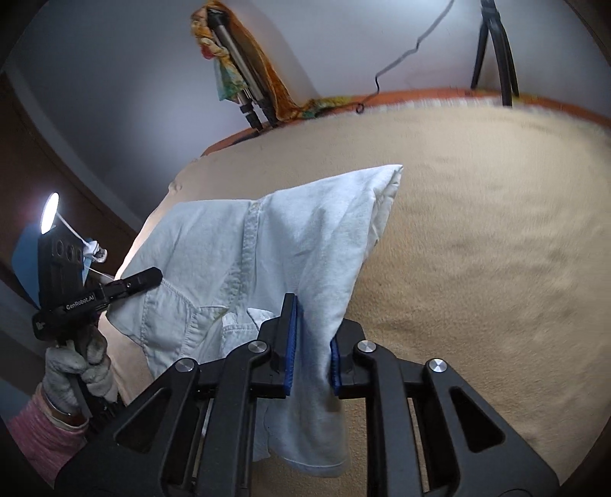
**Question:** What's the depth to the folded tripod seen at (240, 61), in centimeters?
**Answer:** 33.3 cm

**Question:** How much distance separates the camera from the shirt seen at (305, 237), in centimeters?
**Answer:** 13.6 cm

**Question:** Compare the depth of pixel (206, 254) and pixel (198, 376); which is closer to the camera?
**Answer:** pixel (198, 376)

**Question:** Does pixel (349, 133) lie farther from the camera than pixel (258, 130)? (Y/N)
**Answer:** N

